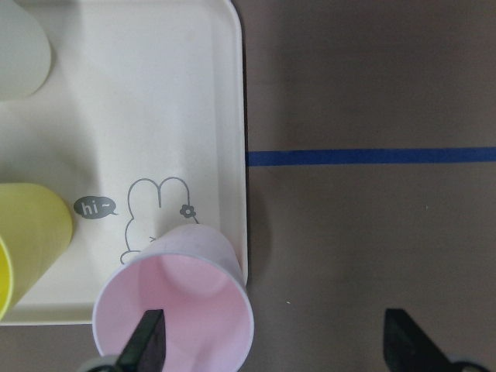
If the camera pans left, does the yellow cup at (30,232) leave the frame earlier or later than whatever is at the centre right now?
later
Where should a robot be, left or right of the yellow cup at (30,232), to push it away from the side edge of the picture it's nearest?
left
